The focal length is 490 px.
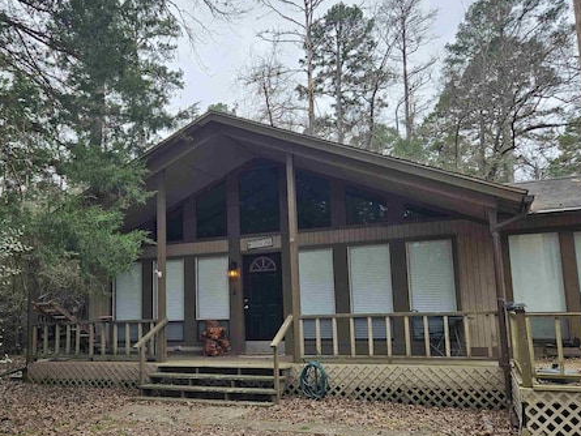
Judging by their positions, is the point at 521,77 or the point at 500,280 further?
the point at 521,77

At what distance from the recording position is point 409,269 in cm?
935

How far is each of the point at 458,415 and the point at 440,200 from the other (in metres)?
3.72

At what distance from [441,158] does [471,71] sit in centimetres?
341

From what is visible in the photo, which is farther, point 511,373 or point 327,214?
point 327,214

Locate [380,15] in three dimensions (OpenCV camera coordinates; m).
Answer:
(3.87, -8.89, 22.39)

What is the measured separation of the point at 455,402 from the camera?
7.30 meters

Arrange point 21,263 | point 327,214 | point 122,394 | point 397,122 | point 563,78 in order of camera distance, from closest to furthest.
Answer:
point 21,263
point 122,394
point 327,214
point 563,78
point 397,122

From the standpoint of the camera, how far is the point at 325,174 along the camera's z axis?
9.99m

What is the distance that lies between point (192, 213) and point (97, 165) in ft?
12.7

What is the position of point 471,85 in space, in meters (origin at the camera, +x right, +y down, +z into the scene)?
(6.77, -4.97, 19.48)

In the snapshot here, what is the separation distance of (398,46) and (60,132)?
18.1 m

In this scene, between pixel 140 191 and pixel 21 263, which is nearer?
pixel 21 263

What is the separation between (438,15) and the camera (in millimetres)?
21657

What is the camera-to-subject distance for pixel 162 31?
1013 cm

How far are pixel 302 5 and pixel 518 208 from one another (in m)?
17.0

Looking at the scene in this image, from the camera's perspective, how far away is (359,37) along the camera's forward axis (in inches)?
868

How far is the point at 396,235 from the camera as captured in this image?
9.47m

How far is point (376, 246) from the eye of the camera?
9.58 metres

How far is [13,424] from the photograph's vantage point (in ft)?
19.8

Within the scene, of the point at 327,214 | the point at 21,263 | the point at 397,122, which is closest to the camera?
the point at 21,263

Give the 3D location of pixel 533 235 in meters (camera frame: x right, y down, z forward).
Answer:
(4.29, 0.33, 9.17)

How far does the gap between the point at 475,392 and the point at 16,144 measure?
7.33 meters
